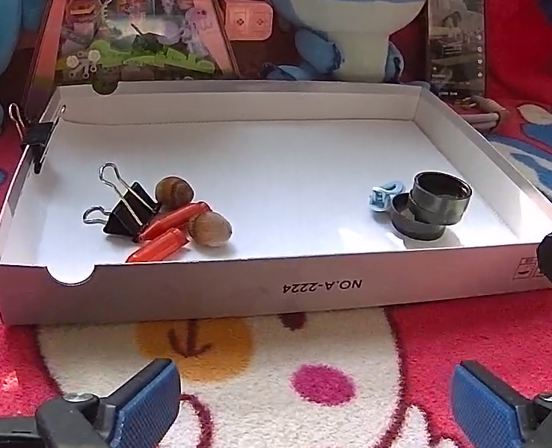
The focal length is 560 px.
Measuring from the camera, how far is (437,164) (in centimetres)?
40.3

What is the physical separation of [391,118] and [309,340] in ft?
0.89

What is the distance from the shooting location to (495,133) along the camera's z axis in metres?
0.48

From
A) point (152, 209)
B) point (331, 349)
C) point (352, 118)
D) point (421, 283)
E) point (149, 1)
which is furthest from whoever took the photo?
point (352, 118)

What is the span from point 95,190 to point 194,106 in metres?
0.12

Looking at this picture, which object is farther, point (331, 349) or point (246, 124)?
point (246, 124)

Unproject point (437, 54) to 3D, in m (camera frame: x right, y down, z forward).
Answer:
(0.161, -0.173, 0.533)

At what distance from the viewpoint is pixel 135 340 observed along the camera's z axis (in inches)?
9.24

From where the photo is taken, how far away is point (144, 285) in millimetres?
230

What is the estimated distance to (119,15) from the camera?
0.40 m

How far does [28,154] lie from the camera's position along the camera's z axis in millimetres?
304

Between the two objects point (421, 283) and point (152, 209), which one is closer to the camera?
point (421, 283)

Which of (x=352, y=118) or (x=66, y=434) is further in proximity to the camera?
(x=352, y=118)

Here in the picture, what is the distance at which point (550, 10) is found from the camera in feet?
1.88

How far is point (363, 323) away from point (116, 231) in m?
0.14

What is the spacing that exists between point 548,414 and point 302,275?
0.16 meters

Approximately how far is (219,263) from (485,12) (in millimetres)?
468

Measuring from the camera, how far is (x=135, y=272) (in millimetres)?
225

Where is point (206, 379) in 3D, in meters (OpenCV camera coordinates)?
(-0.029, 0.063, 0.220)

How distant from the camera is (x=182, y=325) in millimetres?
246

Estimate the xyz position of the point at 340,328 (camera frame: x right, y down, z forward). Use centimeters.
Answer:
(3.0, 4.8, 25.4)

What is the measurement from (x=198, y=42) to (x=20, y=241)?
0.23 m

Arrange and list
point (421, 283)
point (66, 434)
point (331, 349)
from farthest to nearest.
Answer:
point (421, 283) > point (331, 349) > point (66, 434)
